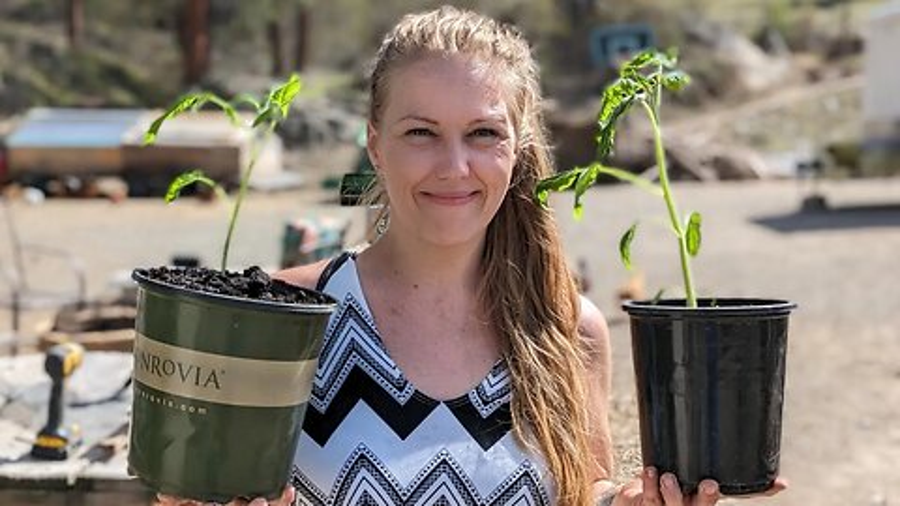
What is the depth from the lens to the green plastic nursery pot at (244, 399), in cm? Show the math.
Edges: (226, 270), (225, 503)
Actual size parallel to the image plane ≈ 24.5 cm
Apparent size = √((226 − 225)² + (503 − 270)²) = 233 px
Focal length ≈ 1300 px
Depth = focal length × actual size / apparent size = 1300 × 24.5 / 233 = 136.7 cm
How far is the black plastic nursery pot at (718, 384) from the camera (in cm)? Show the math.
Edges: (726, 297), (726, 495)
Actual size parallel to the image plane ≈ 22.2 cm
Apparent size = 495 − 297 = 198 px
Depth = focal length × actual size / apparent size = 1300 × 22.2 / 198 = 145.8 cm
